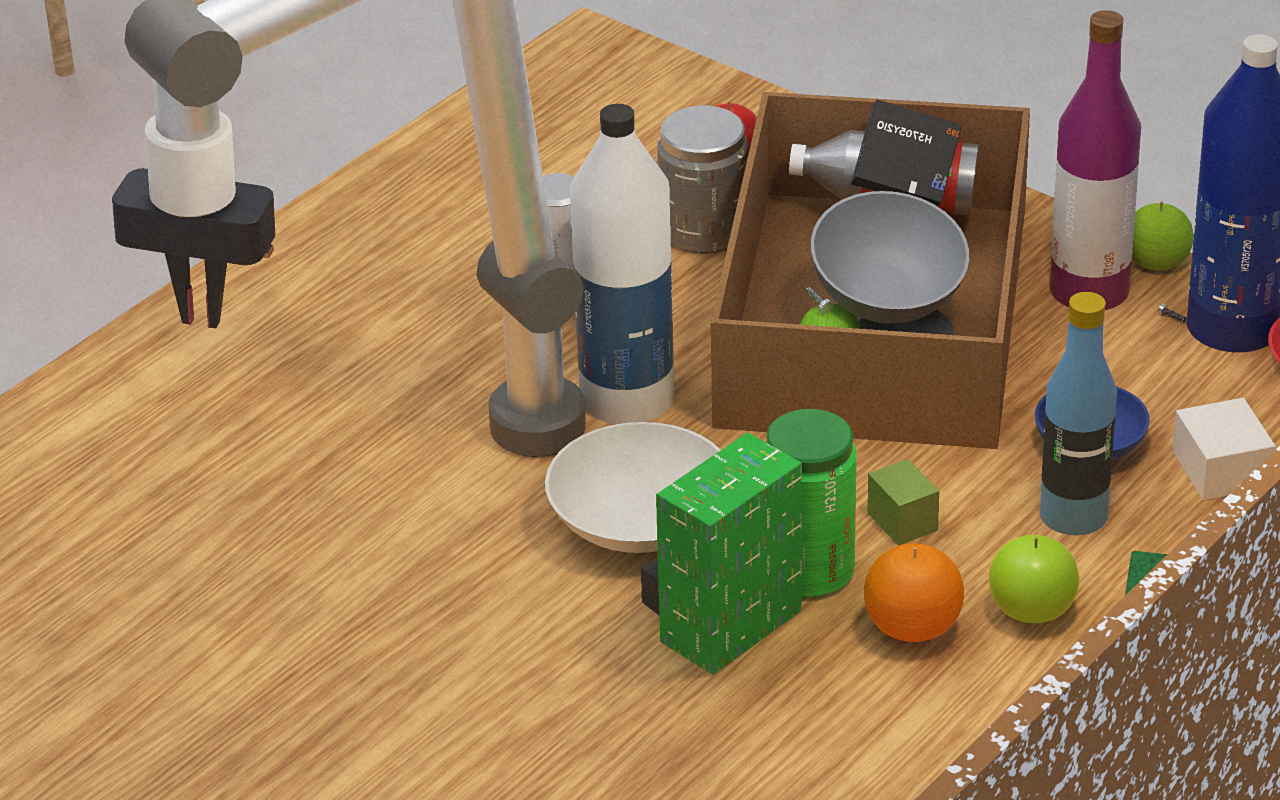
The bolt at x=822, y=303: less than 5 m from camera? yes
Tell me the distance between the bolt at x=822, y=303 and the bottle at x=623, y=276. 0.21 m
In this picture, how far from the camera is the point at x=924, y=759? 2.88 m
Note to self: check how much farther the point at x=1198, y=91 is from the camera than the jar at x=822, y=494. 1.99 m
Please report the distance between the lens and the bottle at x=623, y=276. 3.14 m
